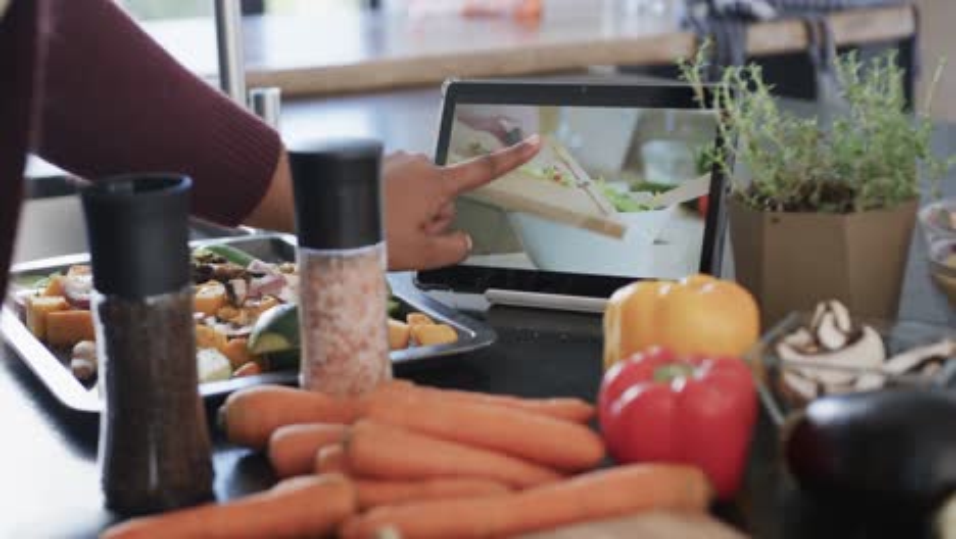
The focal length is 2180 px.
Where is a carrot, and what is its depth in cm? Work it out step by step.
Location: (491, 427)
Opposite edges: (366, 403), (603, 454)
Span in pixels = sqrt((603 - 366)^2 + (454 - 403)^2) = 242 px
True span: about 15.6 cm
Distance from the camera = focal length * true span / span in pixels = 2180 * 15.6 / 242 = 140.5 cm
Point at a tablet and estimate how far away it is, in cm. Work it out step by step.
Location: (585, 190)
Opposite edges: (458, 203), (724, 182)
Span in pixels = sqrt((724 - 458)^2 + (203 - 182)^2) = 267 px
True span: about 22.3 cm
Distance from the camera = focal length * true span / span in pixels = 2180 * 22.3 / 267 = 182.1 cm
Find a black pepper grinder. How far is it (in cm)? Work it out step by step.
Location: (148, 344)
Opposite edges: (135, 176), (156, 511)
Span in pixels = sqrt((156 - 135)^2 + (511 - 176)^2) = 336 px
True span: about 21.4 cm
Distance from the camera = focal length * true span / span in pixels = 2180 * 21.4 / 336 = 138.8 cm
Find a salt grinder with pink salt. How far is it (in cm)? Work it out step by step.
Location: (342, 266)
Opposite edges: (336, 141), (346, 395)
Span in pixels = sqrt((346 - 336)^2 + (395 - 141)^2) = 254 px
True span: about 16.9 cm
Distance from the camera = focal length * true span / span in pixels = 2180 * 16.9 / 254 = 145.0 cm
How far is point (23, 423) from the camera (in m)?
1.585
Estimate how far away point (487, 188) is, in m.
1.842
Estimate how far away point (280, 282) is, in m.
1.820
